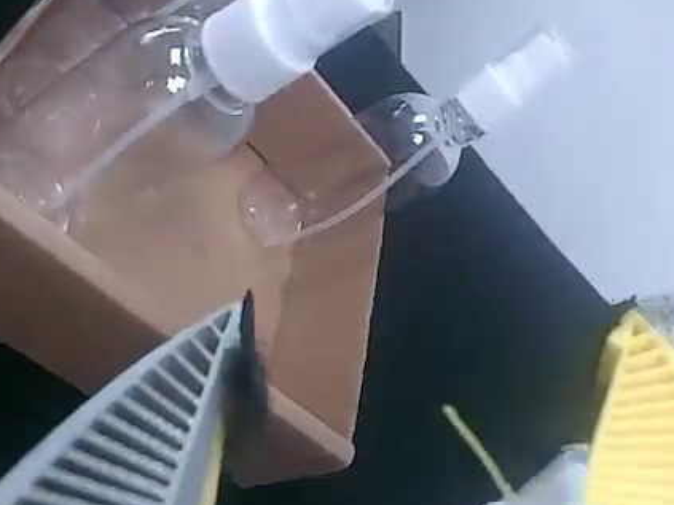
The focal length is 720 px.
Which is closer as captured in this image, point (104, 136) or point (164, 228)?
point (104, 136)

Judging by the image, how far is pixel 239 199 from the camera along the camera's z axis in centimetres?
32.3

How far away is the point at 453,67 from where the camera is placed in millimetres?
1278

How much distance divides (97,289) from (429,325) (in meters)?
0.254

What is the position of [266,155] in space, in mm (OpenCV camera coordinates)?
(-33, -45, 335)

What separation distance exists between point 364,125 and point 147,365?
0.698 ft

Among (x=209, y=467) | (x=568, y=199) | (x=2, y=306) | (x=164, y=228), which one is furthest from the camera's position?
(x=568, y=199)

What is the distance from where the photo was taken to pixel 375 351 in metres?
0.362

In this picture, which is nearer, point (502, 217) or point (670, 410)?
point (670, 410)

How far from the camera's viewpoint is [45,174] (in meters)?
0.239

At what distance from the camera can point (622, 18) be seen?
3.465ft

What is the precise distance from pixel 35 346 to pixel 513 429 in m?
0.316

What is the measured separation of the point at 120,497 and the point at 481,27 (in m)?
1.249

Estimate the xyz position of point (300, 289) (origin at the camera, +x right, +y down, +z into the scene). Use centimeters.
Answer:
(-1.6, 1.6, 32.4)

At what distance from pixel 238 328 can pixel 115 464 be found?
3.6 cm

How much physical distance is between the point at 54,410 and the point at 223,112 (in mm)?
109

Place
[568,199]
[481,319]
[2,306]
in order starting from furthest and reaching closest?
[568,199] > [481,319] > [2,306]

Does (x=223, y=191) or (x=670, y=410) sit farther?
(x=223, y=191)

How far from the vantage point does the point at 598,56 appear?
1.065 m

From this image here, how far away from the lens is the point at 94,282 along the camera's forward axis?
0.607ft

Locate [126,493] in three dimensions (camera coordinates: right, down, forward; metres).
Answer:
(-0.024, 0.028, 0.086)

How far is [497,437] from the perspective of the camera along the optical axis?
1.412 ft

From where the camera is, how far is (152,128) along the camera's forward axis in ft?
0.620
